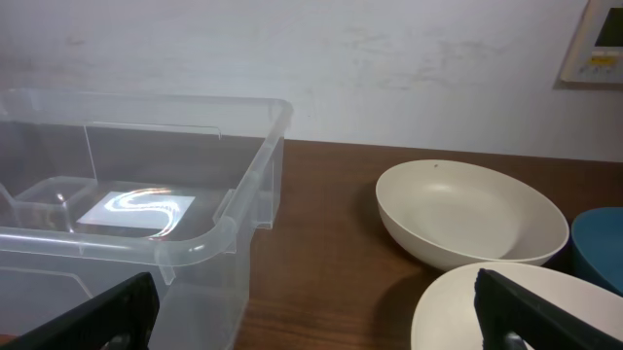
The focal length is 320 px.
Prompt: How far away is the container at pixel 141,174 from the hand's fingertips? Answer in a sentence.
Response: I estimate 44.0 cm.

Prompt: From the tips of the fingers, how far forward along the approach axis is the blue bowl at pixel 598,224? Tell me briefly.
Response: 21.7 cm or so.

Prompt: Looking at the gripper, is the blue bowl at pixel 598,224 off to its left or its right? Tell me briefly.
Response: From what I can see, right.

